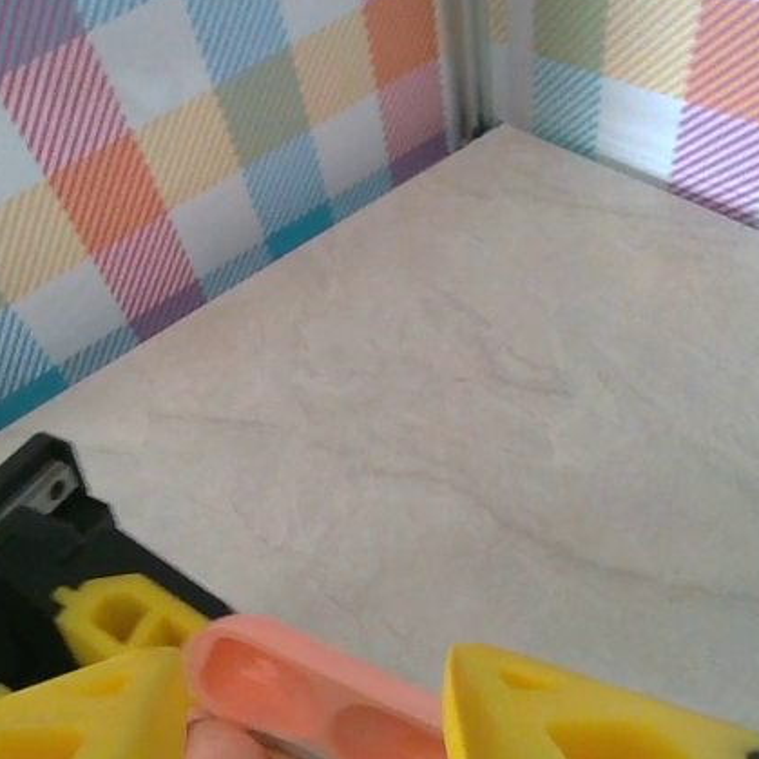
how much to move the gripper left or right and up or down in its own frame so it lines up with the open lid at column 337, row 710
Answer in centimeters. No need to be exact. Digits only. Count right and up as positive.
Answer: (1, -3)
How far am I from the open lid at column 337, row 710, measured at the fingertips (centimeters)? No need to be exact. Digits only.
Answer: 4
